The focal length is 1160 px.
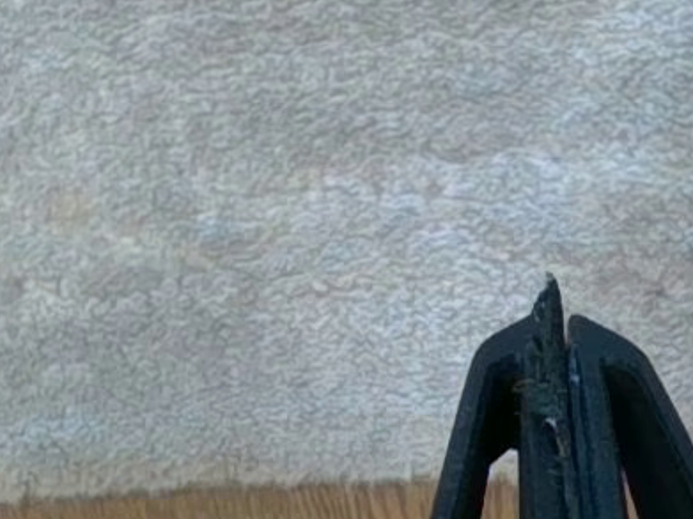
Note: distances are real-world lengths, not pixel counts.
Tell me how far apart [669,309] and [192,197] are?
18.7 cm

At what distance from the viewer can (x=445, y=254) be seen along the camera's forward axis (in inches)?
17.46

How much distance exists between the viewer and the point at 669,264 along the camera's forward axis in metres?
0.428

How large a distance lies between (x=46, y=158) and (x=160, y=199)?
0.045 meters

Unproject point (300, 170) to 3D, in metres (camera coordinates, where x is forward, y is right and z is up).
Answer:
(0.446, -0.016, 0.032)

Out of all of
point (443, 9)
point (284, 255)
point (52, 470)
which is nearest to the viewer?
point (443, 9)

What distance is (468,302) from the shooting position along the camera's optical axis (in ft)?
1.461

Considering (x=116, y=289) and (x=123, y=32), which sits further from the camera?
(x=116, y=289)

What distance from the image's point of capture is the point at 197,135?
0.449 metres

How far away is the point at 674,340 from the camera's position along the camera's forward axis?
1.421 feet

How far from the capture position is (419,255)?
1.463 ft

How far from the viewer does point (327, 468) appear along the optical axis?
0.474m

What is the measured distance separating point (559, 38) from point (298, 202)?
11.4cm

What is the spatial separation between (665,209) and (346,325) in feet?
0.429

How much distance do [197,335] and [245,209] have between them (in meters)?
0.056

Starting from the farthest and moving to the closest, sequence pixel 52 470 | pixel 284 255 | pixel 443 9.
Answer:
pixel 52 470, pixel 284 255, pixel 443 9

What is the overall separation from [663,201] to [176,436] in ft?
0.720

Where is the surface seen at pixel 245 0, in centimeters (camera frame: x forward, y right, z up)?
(43.3, -3.4, 9.1)

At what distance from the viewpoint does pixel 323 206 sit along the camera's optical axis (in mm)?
448

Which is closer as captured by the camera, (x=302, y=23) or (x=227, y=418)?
(x=302, y=23)

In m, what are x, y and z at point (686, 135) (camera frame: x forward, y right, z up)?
(0.418, 0.124, 0.045)

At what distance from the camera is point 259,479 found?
0.483m

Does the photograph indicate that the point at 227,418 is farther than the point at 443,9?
Yes
